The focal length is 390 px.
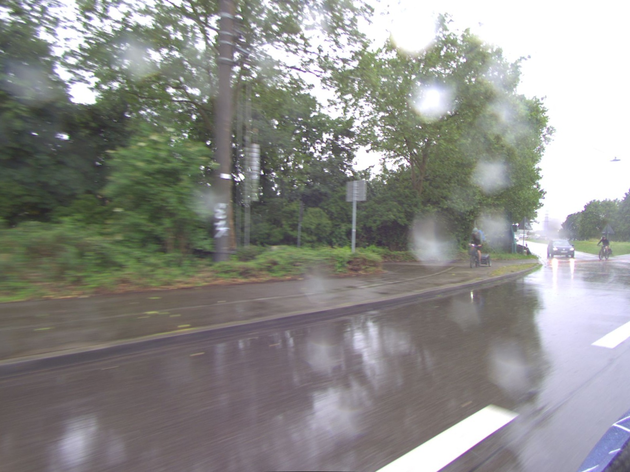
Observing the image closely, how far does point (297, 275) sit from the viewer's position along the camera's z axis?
11663 mm

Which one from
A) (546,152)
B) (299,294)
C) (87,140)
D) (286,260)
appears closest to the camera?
(299,294)

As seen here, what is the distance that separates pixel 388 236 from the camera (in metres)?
23.7

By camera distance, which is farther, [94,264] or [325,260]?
[325,260]

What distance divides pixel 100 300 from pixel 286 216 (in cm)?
1621

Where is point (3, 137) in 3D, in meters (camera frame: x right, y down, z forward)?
(-12.55, -3.82, 15.64)

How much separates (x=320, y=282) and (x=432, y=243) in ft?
53.9

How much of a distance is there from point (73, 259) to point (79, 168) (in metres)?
11.3

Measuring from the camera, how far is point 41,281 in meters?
7.90

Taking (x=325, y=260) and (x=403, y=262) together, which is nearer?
(x=325, y=260)

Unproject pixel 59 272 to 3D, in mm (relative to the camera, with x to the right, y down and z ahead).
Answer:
(-5527, 770, 8424)

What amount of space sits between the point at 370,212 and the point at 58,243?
17274 millimetres

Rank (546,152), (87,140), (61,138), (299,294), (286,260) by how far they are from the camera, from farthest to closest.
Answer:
(546,152) → (87,140) → (61,138) → (286,260) → (299,294)

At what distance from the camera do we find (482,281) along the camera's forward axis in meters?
12.1

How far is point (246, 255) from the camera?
1759cm

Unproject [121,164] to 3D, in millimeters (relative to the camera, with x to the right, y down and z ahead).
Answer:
(-4798, -1721, 9674)

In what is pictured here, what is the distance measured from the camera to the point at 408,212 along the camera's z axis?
75.3ft

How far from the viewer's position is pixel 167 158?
32.3 ft

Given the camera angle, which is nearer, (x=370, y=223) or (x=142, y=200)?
(x=142, y=200)

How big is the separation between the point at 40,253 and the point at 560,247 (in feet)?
124

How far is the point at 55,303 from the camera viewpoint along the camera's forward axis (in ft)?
23.9

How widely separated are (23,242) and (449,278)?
36.0 ft

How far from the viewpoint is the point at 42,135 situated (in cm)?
1743
